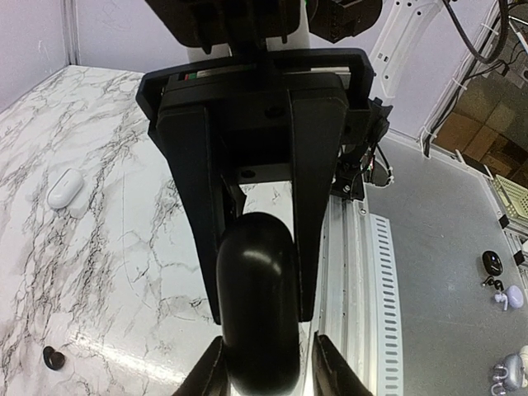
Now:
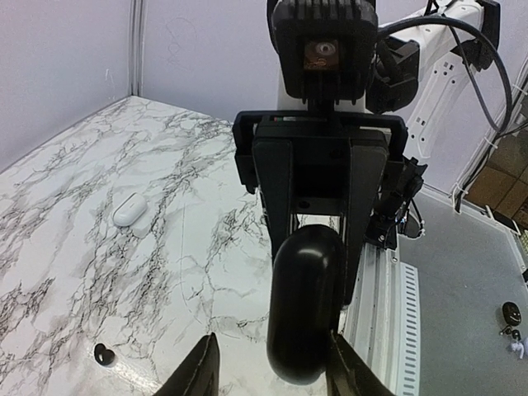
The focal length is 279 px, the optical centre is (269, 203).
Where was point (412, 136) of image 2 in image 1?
[375, 74]
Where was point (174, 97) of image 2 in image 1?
[114, 60]
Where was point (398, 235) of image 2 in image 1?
[365, 184]
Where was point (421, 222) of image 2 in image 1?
[389, 168]
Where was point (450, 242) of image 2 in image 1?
[422, 189]
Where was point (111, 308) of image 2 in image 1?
[55, 303]
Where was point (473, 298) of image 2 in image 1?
[451, 248]
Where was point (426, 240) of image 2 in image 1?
[395, 188]
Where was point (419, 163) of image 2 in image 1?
[384, 104]
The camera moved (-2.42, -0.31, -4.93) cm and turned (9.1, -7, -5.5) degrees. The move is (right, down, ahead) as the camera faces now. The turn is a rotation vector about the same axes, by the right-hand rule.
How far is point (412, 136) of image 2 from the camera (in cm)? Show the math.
Match in image 1: (375, 74)
Lens distortion: too large to triangulate
Depth by eye ≈ 41.6 cm
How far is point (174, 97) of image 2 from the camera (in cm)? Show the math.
Match in image 1: (114, 60)
Lens distortion: too large to triangulate
Depth by eye ≈ 77.5 cm
